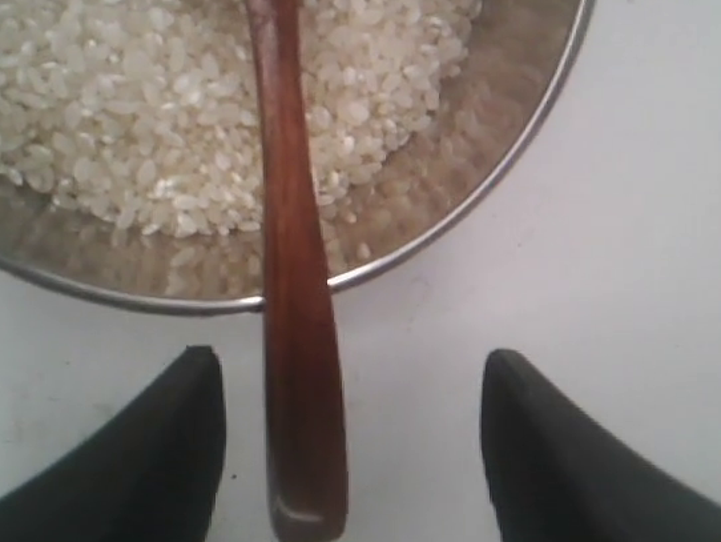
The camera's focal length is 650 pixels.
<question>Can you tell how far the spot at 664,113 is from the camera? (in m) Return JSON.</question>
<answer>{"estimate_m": 0.228}</answer>
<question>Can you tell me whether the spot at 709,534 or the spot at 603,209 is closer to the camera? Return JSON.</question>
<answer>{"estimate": "spot at 709,534"}</answer>
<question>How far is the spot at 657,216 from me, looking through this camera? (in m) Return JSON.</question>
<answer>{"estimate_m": 0.240}</answer>
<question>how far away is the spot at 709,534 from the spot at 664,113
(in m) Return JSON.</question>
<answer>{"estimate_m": 0.192}</answer>
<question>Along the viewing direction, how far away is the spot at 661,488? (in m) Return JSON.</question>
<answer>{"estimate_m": 0.078}</answer>
